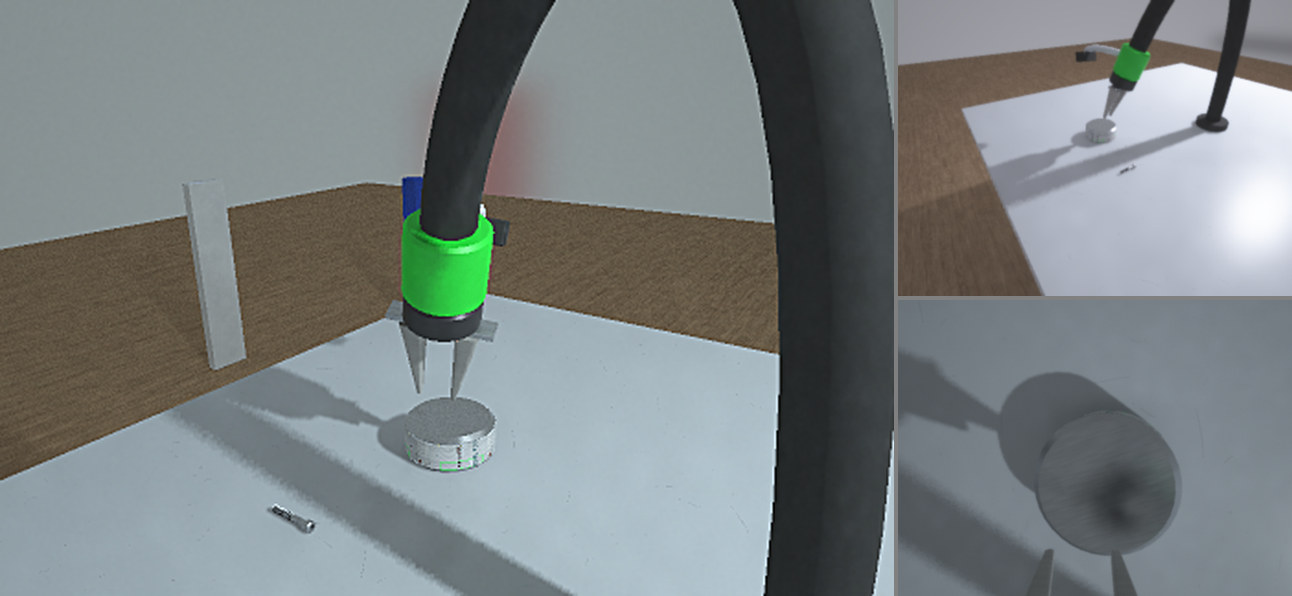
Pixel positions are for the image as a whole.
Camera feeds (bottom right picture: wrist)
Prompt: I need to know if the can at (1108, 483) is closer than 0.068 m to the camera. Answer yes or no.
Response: no

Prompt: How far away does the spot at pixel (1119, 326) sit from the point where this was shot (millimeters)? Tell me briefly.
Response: The distance from the camera to the spot at pixel (1119, 326) is 177 mm.

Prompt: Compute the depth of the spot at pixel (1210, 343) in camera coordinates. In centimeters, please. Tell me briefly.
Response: The z-distance from the camera to the spot at pixel (1210, 343) is 17.2 cm.

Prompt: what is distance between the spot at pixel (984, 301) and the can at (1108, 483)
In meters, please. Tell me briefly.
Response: The straight-line distance between the spot at pixel (984, 301) and the can at (1108, 483) is 0.142 m.

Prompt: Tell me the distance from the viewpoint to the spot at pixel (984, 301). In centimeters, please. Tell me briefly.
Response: Along the camera's viewing axis, the spot at pixel (984, 301) is 18.4 cm out.

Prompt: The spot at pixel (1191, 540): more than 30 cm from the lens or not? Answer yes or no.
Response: no

